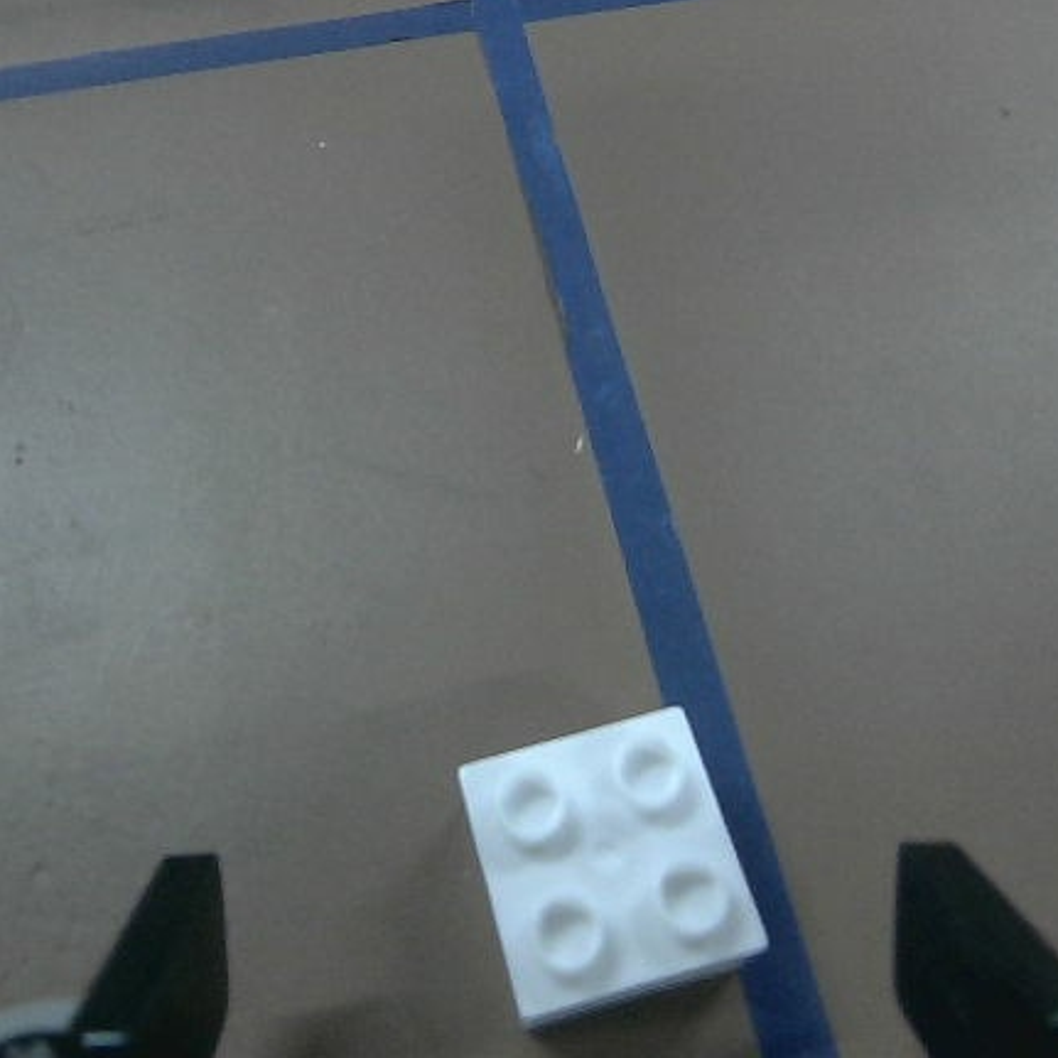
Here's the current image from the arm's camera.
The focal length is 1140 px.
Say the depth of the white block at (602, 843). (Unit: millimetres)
146 mm

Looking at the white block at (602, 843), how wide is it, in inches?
1.2 in

